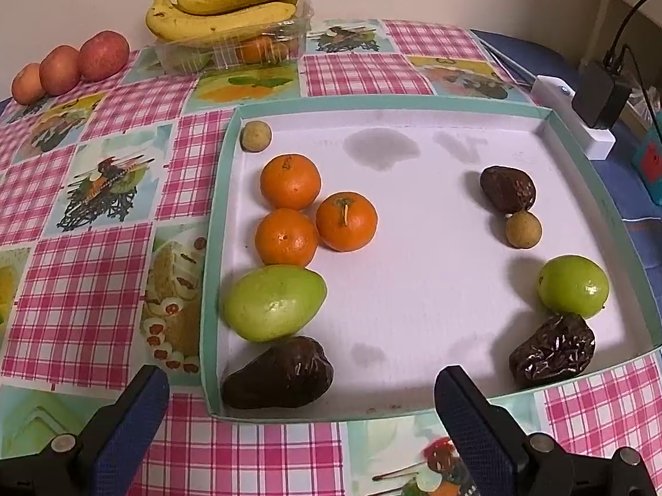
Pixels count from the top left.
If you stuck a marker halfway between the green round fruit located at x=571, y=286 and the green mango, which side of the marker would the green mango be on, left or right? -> Left
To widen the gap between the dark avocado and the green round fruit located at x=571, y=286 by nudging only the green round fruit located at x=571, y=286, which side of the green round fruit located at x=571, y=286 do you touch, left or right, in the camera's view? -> Left
